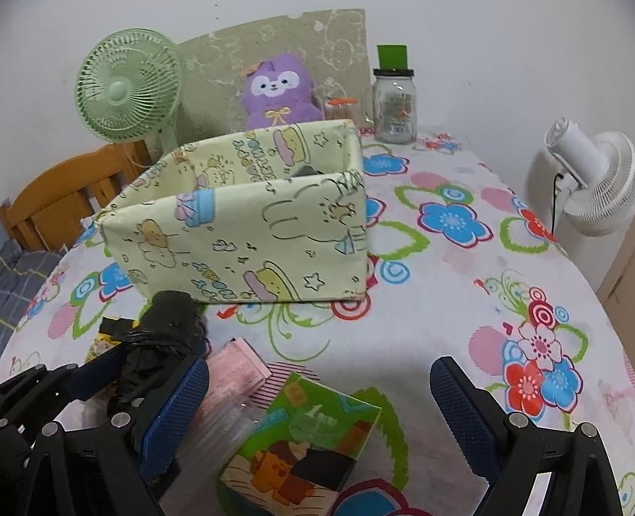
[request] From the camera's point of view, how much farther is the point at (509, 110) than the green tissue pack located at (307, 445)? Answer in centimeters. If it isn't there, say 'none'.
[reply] 39.8
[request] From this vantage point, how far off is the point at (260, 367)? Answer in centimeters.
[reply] 16.5
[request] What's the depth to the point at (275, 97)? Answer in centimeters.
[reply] 44.9
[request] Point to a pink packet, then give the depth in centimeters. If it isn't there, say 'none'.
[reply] (238, 370), 16.2 centimetres
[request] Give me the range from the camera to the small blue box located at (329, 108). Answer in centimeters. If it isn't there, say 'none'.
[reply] none
